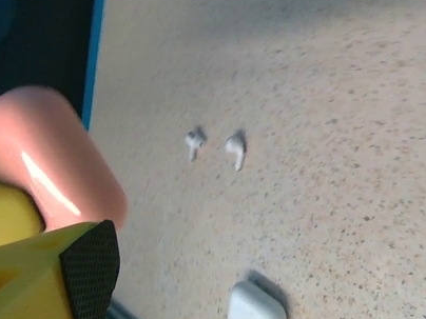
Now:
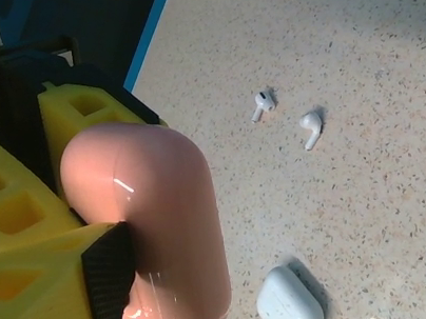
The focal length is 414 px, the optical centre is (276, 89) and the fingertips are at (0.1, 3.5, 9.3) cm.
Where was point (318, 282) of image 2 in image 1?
[275, 284]
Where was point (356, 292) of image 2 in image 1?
[305, 279]
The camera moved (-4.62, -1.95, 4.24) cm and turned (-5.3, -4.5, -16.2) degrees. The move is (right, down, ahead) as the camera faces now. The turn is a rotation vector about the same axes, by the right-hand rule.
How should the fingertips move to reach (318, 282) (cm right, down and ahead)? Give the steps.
In image 1: (275, 284)
Lens distortion: small
Corrected for the turn = (275, 284) rotated by (5.3, 4.5, 16.2) degrees = (260, 236)
Disparity in x = 260 - 318 = -58 px
Pixels from centre = 260 - 276 = -16 px
Depth = (focal length · move right - pixels from centre · move ahead) / disparity = (414 · (-4.62) - (-16) · 4.24) / (-58) = (-1912.68 - (-67.84)) / (-58) = -1844.84 / (-58) = 31.8 cm
Right of the camera = (x - centre x) · depth / focal length = (318 - 276) · 31.8 / 414 = 3.2 cm
Down from the camera = (y - centre y) · depth / focal length = (282 - 89) · 31.8 / 414 = 14.8 cm
Offset = (right, down, depth) - fingertips = (3.2, 14.8, 31.8) - (0.1, 3.5, 9.3) = (3.1, 11.3, 22.5) cm
If I closed now, would that point be between the fingertips? no
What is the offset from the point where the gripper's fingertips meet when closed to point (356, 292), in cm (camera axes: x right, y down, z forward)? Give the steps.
In image 1: (305, 279)
Lens distortion: small
Corrected for the turn = (305, 279) rotated by (5.3, 4.5, 16.2) degrees = (289, 240)
Disparity in x = 289 - 356 = -67 px
Pixels from centre = 289 - 276 = 13 px
Depth = (focal length · move right - pixels from centre · move ahead) / disparity = (414 · (-4.62) - 13 · 4.24) / (-67) = (-1912.68 - 55.12) / (-67) = -1967.8 / (-67) = 29.4 cm
Right of the camera = (x - centre x) · depth / focal length = (356 - 276) · 29.4 / 414 = 5.7 cm
Down from the camera = (y - centre y) · depth / focal length = (292 - 89) · 29.4 / 414 = 14.4 cm
Offset = (right, down, depth) - fingertips = (5.7, 14.4, 29.4) - (0.1, 3.5, 9.3) = (5.6, 10.9, 20.1) cm
If I closed now, would that point be between the fingertips? no
